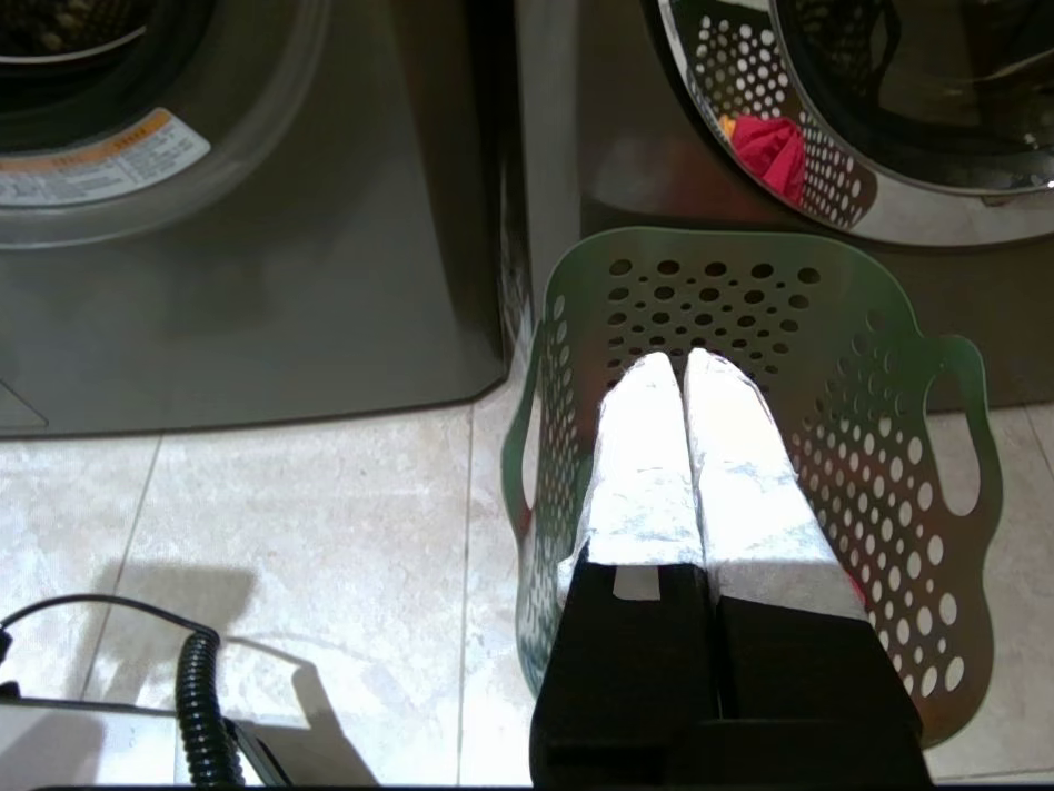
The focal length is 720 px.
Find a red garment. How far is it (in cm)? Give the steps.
Pixel: (768, 142)
Edges: (738, 158), (804, 162)
Size in pixels = sqrt((804 - 738)**2 + (162 - 158)**2) = 66 px
Physical size ~ 4.8 cm
Distance from the camera = focal length * physical size / size in pixels = 720 * 4.8 / 66 = 52.4 cm
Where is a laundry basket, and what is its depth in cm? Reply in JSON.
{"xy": [774, 298], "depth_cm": 61.8}
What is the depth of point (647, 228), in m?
0.558
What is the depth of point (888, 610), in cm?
53.0
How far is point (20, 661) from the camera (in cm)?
64.5
